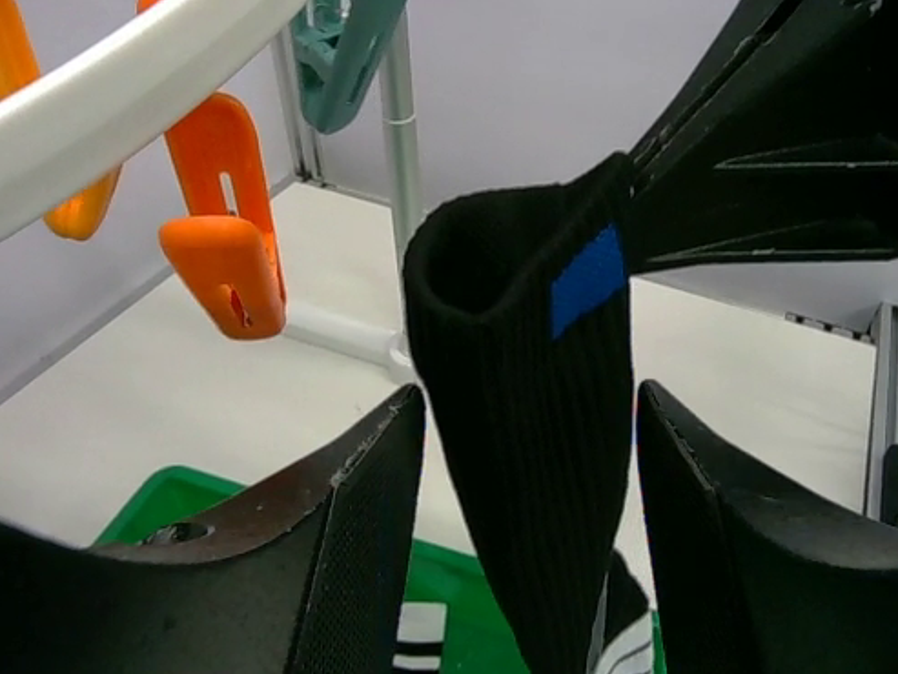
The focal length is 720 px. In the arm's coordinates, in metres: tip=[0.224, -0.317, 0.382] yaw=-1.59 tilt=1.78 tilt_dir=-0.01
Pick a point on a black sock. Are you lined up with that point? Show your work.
Black sock: pixel (521, 288)
Going straight down, the gripper lands at: (523, 398)
Gap right in the picture ≈ -0.001 m
Gap up in the picture ≈ 0.000 m
Picture right, in the arm's axes = (cos(yaw), sin(yaw)) = (cos(-1.59), sin(-1.59)) = (-0.019, -1.000)
Picture up, in the arm's axes = (-sin(yaw), cos(yaw)) = (1.000, -0.019)
Move = gap right · picture right + gap up · picture up = -0.001 · (-0.019, -1.000) + 0.000 · (1.000, -0.019) = (0.000, 0.001) m
Goal = tip + move = (0.224, -0.317) + (0.000, 0.001) = (0.224, -0.316) m
Length of the move = √(0.000² + 0.001²) = 0.001 m
Lined up (within 0.02 m)? 0.001 < 0.02, so yes
